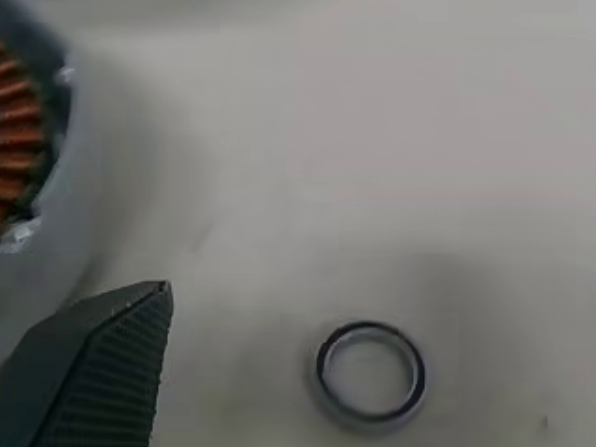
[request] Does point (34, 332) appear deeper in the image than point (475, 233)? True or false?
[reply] false
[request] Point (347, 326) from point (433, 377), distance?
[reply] 1.7 centimeters
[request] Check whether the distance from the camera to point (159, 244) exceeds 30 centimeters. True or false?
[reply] false
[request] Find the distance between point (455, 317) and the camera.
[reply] 13.6 centimeters
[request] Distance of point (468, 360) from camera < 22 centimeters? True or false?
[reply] true
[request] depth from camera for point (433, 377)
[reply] 12.8 centimeters
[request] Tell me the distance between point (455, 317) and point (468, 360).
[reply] 0.9 centimeters
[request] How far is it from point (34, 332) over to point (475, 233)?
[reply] 9.4 centimeters
